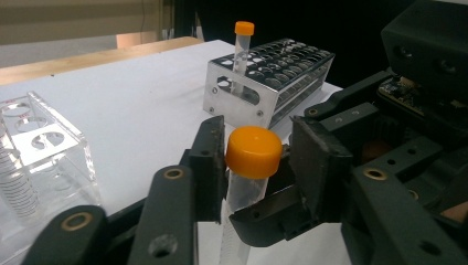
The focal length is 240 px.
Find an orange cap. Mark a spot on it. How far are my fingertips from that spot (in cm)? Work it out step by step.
Where the fingertips would meet: pixel (254, 136), depth ≈ 11.2 cm
Orange cap: pixel (254, 151), depth ≈ 8.9 cm
Forward = object depth - fingertip depth = 8.9 - 11.2 = -2.3 cm
Right of the fingertips ≈ -0.2 cm
Down from the fingertips ≈ 0.5 cm
Distance = sqrt(forward^2 + right^2 + down^2) = sqrt((-2.3)^2 + (-0.2)^2 + 0.5^2) = 2.4 cm
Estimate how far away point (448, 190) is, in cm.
9.5
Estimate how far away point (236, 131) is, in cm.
8.9
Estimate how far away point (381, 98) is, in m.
0.13
